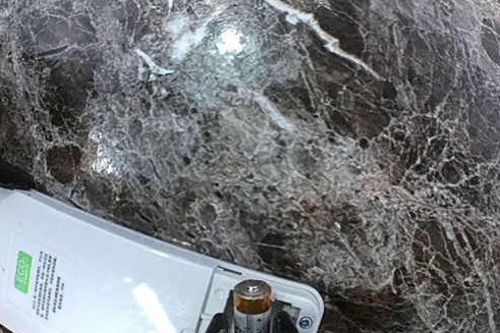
(1) If the green sticker located at (x=22, y=271) and the battery located at (x=252, y=295) exchange spots in this image, where does the green sticker located at (x=22, y=271) sit relative to the battery located at (x=252, y=295), right or left? Return JSON.
Solution: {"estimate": "right"}
(2) Going to the battery located at (x=252, y=295) after the green sticker located at (x=22, y=271), would the gripper head left or right? Return JSON.
Solution: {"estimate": "right"}
